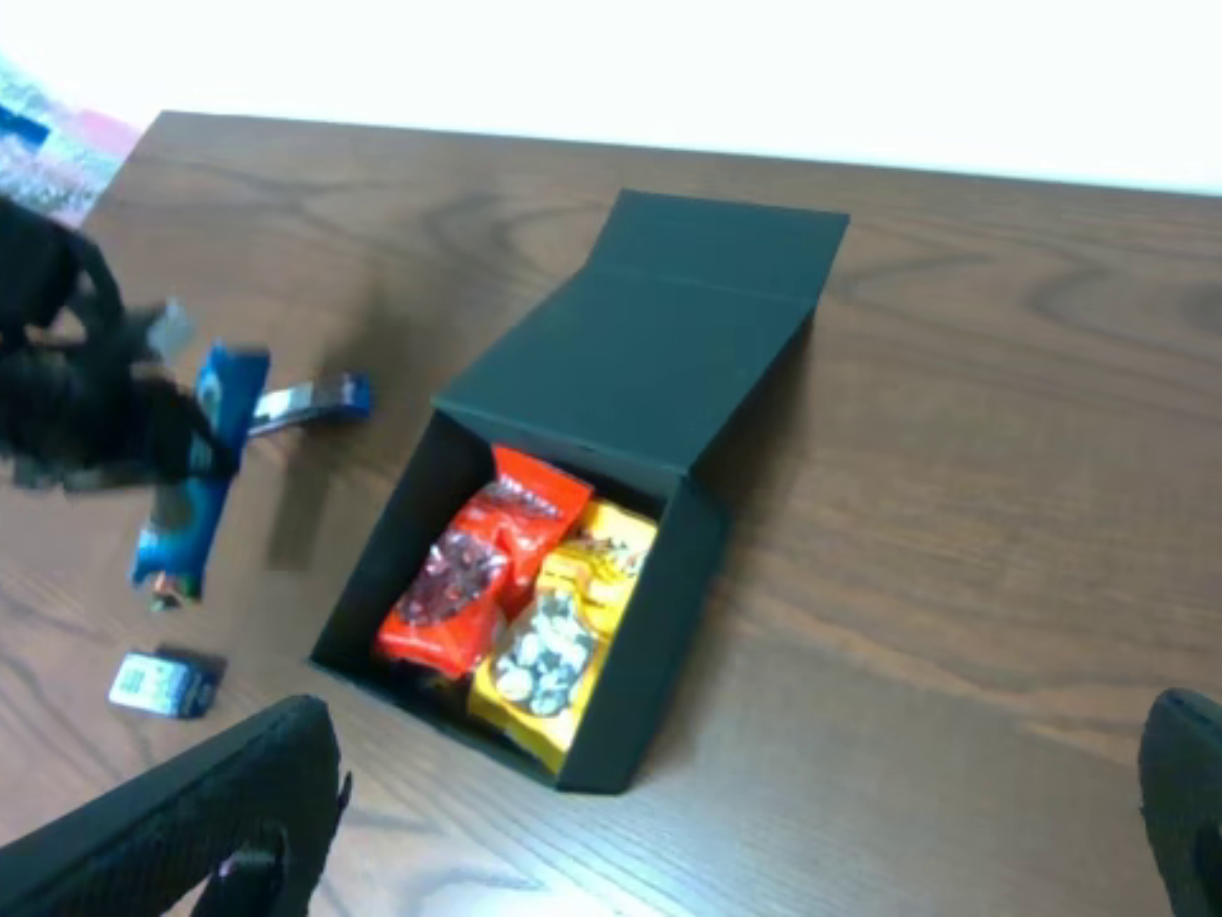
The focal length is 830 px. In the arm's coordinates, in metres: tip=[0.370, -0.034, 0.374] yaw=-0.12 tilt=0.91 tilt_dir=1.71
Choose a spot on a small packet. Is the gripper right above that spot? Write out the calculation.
Small packet: pixel (467, 594)
Spot straight below the gripper: (965, 826)
Error right in the picture ≈ -0.275 m
Error up in the picture ≈ 0.127 m
Picture right, in the arm's axes = (cos(yaw), sin(yaw)) = (cos(-0.12), sin(-0.12)) = (0.993, -0.120)
Picture up, in the arm's axes = (-sin(yaw), cos(yaw)) = (0.120, 0.993)
Move = error right · picture right + error up · picture up = -0.275 · (0.993, -0.120) + 0.127 · (0.120, 0.993) = (-0.258, 0.159) m
New position = tip + move = (0.370, -0.034) + (-0.258, 0.159) = (0.112, 0.125) m
Length of the move = √((-0.258)² + 0.159²) = 0.303 m
Lined up (within 0.02 m)? 0.303 ≥ 0.02, so no
